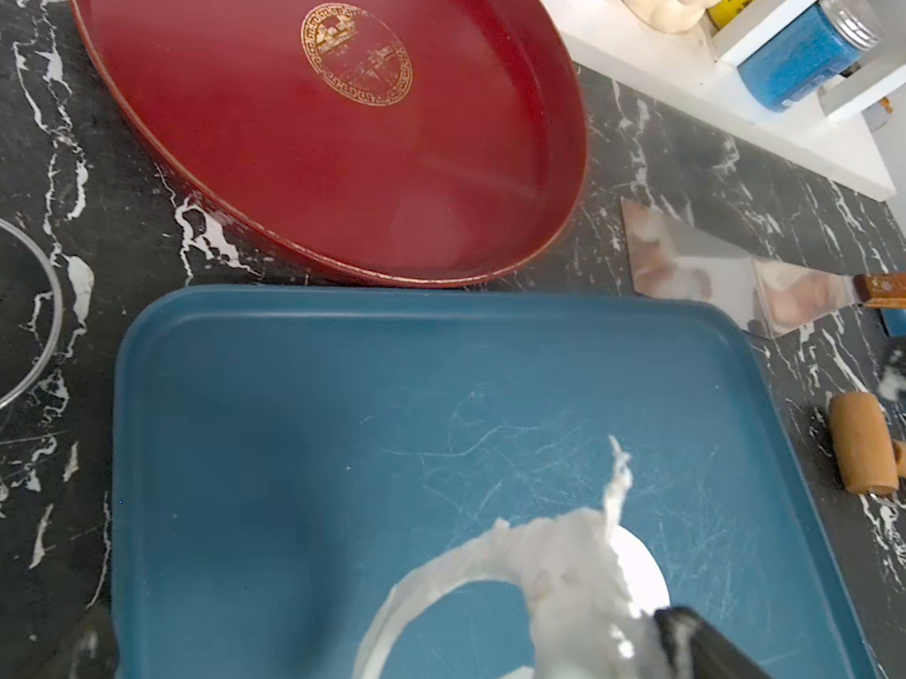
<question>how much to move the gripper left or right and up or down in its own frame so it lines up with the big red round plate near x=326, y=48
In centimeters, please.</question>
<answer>It's 3.3 cm left and 7.1 cm up in the gripper's frame.</answer>
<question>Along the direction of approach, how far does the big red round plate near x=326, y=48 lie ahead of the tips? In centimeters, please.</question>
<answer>Close to 29.3 cm.</answer>
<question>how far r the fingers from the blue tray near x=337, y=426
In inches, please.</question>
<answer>That's about 5.9 in.</answer>
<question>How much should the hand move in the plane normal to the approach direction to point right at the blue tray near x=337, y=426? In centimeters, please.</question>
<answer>To center the blue tray near x=337, y=426 on the tool axis, the gripper moves 2.0 cm left and 6.0 cm down.</answer>
